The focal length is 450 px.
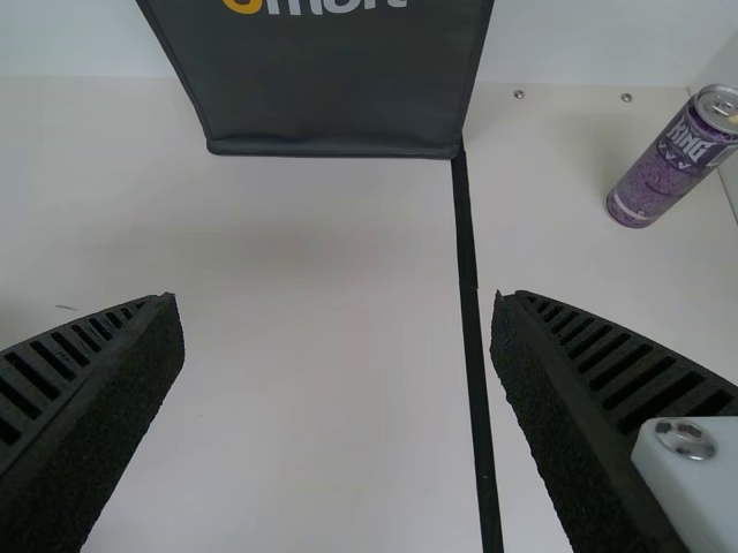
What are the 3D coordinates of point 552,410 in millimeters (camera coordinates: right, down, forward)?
(33, 24, 81)

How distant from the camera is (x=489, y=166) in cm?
53.4

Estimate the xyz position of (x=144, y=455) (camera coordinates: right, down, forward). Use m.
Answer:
(-0.199, 0.159, 0.397)

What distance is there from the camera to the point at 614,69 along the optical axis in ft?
1.87

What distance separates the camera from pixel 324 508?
0.38 metres

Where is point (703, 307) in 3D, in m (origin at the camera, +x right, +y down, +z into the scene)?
(0.346, 0.032, 0.464)

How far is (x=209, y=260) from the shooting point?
0.48 metres

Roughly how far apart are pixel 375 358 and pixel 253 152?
0.919ft

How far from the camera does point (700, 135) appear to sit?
14.72 inches

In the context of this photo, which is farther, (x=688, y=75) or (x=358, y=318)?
(x=688, y=75)

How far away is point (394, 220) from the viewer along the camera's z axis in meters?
0.50

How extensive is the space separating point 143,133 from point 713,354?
674mm

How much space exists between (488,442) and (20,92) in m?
0.69

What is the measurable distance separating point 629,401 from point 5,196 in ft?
2.10

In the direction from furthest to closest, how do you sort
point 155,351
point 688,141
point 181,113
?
point 181,113 → point 688,141 → point 155,351

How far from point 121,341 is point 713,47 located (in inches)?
28.03

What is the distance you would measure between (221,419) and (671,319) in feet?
1.49

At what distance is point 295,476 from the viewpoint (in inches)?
15.45

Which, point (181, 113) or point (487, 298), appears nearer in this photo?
point (487, 298)

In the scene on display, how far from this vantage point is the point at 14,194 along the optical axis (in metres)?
0.51

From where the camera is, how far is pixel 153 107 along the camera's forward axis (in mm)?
566

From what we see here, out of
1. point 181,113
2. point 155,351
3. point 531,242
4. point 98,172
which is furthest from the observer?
point 181,113

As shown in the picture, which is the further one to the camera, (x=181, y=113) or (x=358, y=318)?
(x=181, y=113)
